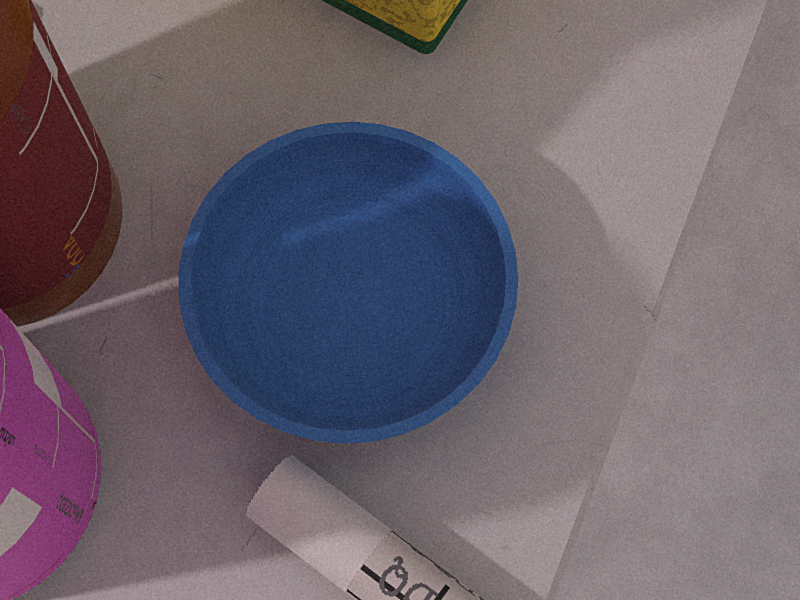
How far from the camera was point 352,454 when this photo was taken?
13.35 inches

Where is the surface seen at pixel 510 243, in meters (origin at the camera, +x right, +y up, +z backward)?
(0.027, 0.014, -0.331)

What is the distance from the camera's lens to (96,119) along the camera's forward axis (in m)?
0.37

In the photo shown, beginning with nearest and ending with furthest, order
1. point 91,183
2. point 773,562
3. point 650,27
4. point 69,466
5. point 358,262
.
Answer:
point 69,466
point 91,183
point 358,262
point 650,27
point 773,562

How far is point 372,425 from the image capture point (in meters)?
0.33

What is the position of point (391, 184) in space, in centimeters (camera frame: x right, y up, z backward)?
(-0.2, 3.0, -35.1)

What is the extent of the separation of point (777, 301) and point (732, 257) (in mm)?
61

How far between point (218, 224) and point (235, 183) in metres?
0.01

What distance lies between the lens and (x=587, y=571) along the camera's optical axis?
1.24 meters

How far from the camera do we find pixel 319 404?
33.5 centimetres

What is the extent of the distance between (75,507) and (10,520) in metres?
0.04

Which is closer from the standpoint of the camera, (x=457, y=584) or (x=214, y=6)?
(x=457, y=584)

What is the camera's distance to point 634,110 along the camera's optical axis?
369 mm

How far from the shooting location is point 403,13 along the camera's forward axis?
359mm

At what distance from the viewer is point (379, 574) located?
312mm

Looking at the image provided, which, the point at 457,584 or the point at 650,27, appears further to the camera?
the point at 650,27

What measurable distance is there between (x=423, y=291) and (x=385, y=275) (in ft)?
0.04
